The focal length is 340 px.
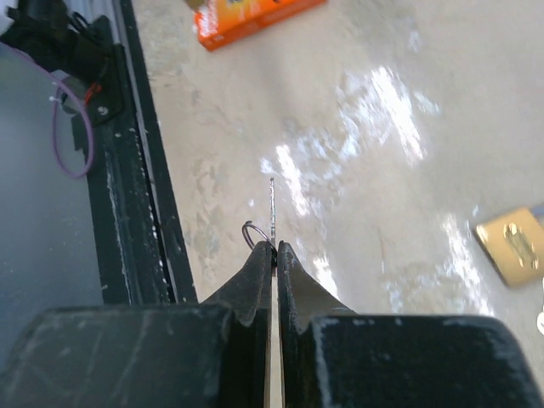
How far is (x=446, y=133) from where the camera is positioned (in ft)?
1.074

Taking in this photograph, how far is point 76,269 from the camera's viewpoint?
503 millimetres

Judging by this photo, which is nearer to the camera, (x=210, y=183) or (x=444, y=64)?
(x=444, y=64)

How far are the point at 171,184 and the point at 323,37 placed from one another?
0.893 feet

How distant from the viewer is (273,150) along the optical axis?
1.325ft

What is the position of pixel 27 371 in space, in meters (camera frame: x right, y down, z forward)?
(-0.023, 0.015, 0.030)

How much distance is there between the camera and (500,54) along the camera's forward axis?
31.8 cm

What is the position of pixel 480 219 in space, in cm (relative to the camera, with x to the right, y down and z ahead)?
(18.5, 1.0, 30.4)

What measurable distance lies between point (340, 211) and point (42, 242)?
19.62 inches

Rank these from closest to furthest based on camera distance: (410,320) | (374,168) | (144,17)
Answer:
(410,320)
(374,168)
(144,17)

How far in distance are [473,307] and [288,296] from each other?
27.8 cm

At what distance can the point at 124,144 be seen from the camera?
507mm

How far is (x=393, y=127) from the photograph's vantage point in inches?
13.76

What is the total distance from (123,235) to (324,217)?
295 mm

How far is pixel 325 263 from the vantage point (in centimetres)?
35.6

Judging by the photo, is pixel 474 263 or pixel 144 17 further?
pixel 144 17

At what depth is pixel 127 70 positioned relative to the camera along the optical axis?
53.7 centimetres
